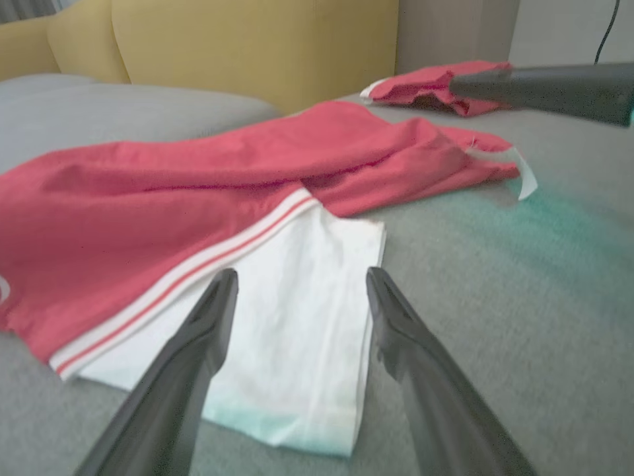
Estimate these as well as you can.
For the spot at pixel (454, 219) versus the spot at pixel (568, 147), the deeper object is the spot at pixel (568, 147).
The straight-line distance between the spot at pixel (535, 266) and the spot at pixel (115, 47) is 1.737 meters.
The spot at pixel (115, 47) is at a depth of 1.347 meters.
